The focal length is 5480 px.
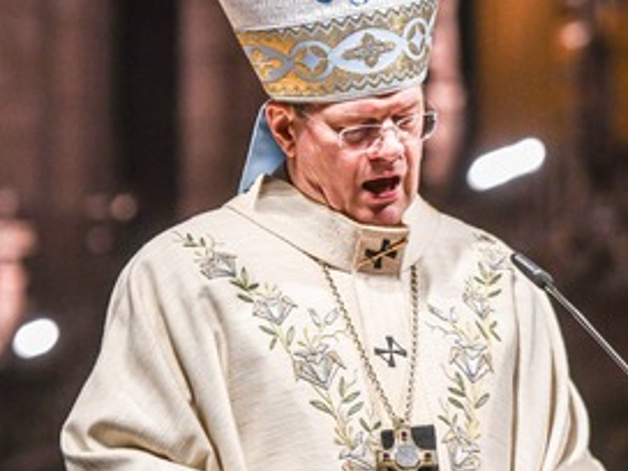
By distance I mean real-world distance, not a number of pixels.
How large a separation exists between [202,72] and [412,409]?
16260mm

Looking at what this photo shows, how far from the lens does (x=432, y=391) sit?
6659 mm

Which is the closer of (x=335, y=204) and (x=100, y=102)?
(x=335, y=204)

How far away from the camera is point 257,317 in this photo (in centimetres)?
659

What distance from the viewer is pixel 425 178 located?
77.7 ft

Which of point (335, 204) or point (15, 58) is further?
point (15, 58)

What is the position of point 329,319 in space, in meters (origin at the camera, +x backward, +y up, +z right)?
(-6.67, -0.10, 0.02)

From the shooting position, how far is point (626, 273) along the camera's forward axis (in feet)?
70.0

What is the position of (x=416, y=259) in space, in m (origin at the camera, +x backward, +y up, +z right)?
(-6.87, -0.03, 0.13)

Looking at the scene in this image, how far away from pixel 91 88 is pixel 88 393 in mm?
25837

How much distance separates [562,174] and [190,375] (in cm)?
1598

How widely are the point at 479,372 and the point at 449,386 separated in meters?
0.07

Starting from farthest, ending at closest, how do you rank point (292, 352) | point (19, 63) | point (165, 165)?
point (165, 165)
point (19, 63)
point (292, 352)

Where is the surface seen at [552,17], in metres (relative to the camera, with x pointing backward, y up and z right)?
(-24.32, 0.97, 1.06)

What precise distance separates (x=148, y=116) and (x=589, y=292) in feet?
64.6

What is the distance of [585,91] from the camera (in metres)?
22.9

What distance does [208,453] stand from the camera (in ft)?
21.2

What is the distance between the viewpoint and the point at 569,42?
76.8 feet

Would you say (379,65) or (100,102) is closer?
(379,65)

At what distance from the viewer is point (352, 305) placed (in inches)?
264

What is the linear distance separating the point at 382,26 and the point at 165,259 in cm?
39

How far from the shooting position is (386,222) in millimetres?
6685

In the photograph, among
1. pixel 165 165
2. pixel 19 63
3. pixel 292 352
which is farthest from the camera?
pixel 165 165
